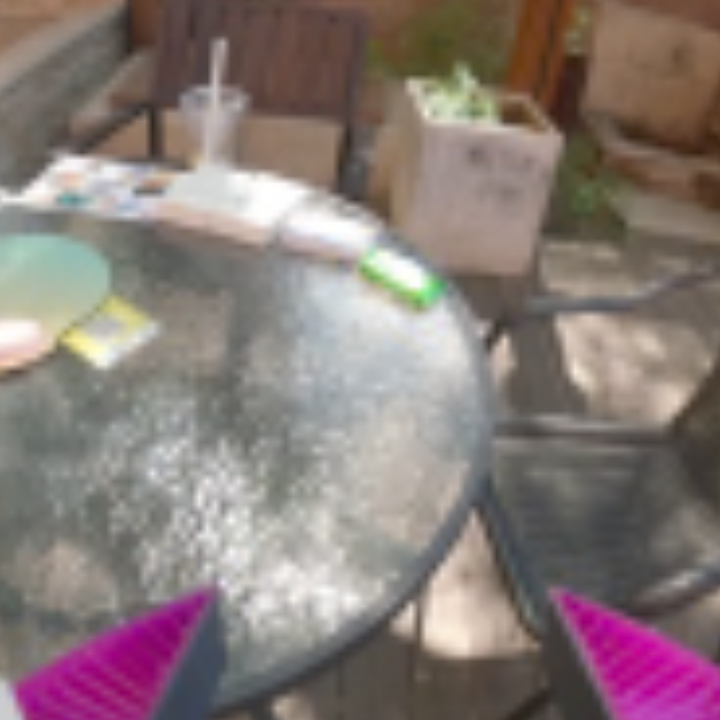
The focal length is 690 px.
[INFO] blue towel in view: no
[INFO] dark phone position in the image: dark phone not found
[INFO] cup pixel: (207, 129)
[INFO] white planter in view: yes
